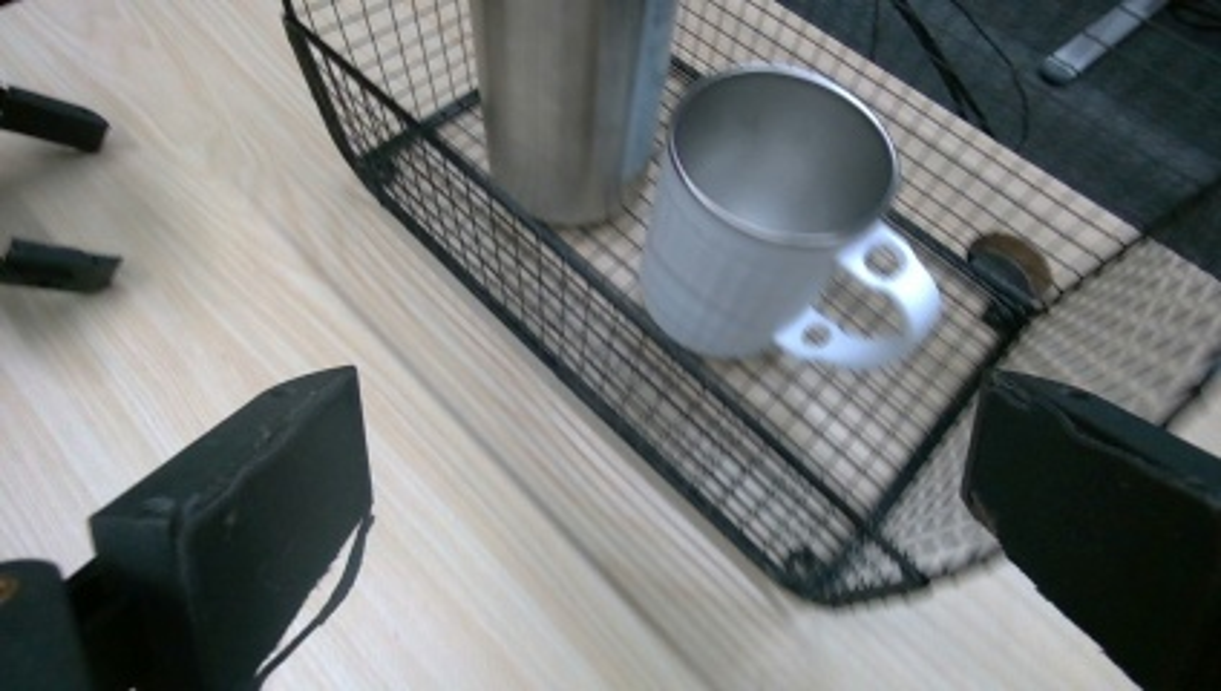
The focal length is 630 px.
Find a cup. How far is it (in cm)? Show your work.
Location: (778, 185)
Edges: (785, 350), (809, 72)
Span in pixels = √((809 - 785)² + (350 - 72)²) = 279 px
True span ≈ 11.2 cm
Distance from the camera = focal length · true span / span in pixels = 630 · 11.2 / 279 = 25.3 cm
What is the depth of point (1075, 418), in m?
0.071
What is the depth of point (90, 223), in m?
0.327
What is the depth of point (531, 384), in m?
0.300
